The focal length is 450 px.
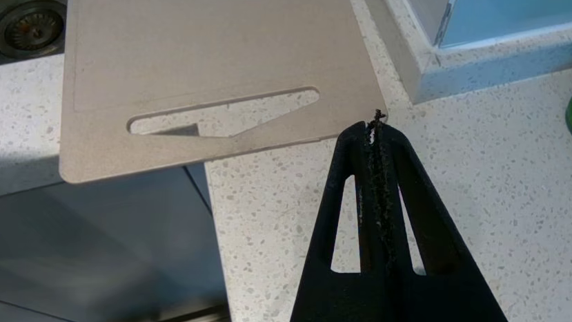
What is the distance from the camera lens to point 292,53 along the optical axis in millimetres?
382

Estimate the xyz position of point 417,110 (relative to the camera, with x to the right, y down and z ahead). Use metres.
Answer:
(0.108, -0.041, 0.353)

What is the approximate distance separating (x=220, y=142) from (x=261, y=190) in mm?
51

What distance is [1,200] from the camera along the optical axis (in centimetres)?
41.6

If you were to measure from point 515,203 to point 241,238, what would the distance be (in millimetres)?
200

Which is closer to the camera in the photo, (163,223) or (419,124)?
(419,124)

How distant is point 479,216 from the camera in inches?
12.17

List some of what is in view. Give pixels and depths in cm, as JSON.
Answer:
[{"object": "pale speckled counter", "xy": [492, 248], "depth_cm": 29.8}]

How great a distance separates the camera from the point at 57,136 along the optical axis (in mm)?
364

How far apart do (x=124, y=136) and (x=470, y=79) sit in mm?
275

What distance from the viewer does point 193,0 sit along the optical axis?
1.360ft

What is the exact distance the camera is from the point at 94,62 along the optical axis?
1.278 ft

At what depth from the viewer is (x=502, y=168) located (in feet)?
1.067

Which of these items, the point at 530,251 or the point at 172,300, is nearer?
the point at 530,251

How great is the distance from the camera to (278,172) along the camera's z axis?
1.105 ft

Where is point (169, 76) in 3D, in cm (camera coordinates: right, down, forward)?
(-9.6, -7.1, 38.0)

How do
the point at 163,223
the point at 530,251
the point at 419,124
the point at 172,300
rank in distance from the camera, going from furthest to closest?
the point at 172,300 > the point at 163,223 > the point at 419,124 > the point at 530,251

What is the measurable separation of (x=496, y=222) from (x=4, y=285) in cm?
62.0
